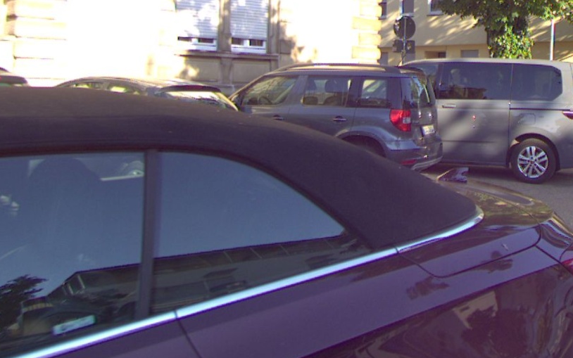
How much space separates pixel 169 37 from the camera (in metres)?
12.9

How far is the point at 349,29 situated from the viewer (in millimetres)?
15167

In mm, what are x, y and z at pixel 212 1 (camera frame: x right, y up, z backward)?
(-1403, 3319, -13574)

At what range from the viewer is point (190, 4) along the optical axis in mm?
13354

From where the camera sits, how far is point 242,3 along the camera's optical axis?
45.7ft

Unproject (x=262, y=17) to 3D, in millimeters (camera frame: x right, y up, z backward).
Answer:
(-460, 3183, -14230)

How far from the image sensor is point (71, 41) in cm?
1207

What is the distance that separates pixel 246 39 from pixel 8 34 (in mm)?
4447

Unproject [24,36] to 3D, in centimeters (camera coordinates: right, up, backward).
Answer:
(-415, 222, -1166)

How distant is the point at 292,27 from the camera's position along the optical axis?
14368 millimetres

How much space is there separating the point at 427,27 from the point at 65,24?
21.2 m

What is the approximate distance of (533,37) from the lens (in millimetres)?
25466

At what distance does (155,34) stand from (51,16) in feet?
5.90

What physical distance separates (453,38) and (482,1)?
46.2 ft

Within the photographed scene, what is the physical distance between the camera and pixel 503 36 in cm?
1516

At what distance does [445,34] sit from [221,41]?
59.0 ft

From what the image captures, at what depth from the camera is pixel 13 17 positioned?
11.8m
